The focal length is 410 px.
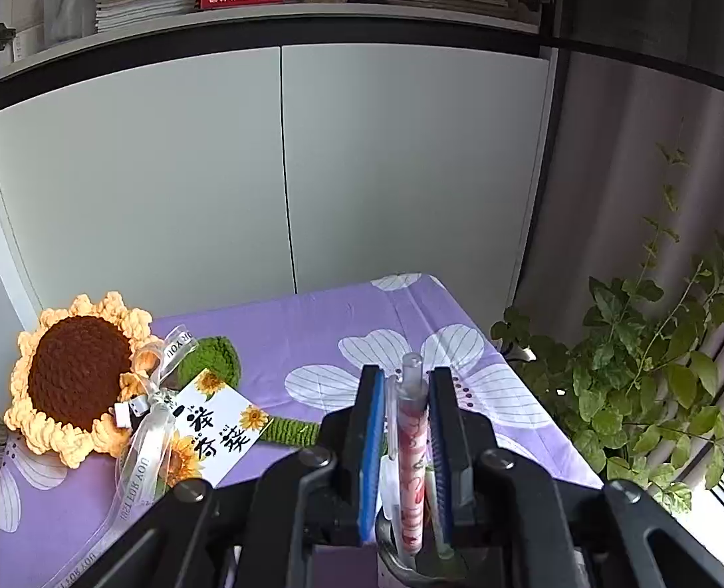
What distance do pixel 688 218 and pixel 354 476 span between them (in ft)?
2.398

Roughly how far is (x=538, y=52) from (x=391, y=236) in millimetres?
501

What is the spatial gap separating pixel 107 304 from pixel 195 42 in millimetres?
400

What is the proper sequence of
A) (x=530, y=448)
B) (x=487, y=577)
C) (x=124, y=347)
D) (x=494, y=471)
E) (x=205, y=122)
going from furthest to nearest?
(x=205, y=122) > (x=124, y=347) > (x=530, y=448) > (x=487, y=577) > (x=494, y=471)

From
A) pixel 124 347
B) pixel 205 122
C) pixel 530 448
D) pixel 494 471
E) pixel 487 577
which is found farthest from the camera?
pixel 205 122

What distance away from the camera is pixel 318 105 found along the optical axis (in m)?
0.608

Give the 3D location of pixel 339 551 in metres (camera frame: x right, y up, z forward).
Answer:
(-0.023, -0.201, 0.273)

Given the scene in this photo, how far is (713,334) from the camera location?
512 mm

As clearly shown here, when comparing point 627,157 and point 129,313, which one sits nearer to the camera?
point 129,313

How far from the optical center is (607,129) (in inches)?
26.02

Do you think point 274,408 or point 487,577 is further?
point 274,408

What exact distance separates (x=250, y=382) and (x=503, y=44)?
73.1 centimetres

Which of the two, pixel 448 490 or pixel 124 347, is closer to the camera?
pixel 448 490

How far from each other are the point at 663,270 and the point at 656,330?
0.164 m

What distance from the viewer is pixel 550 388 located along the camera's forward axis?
650mm

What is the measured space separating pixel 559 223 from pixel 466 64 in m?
0.441

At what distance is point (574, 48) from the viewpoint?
59.5cm

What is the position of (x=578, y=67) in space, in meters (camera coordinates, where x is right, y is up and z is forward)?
(0.447, 0.484, 0.681)

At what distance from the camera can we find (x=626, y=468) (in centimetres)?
53.4

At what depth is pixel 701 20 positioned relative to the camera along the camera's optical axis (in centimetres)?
34.9

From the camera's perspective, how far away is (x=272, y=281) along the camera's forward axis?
76.7 centimetres

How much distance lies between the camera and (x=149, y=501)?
28.2 cm

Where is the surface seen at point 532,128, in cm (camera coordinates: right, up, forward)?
(35.2, 34.8, 75.3)
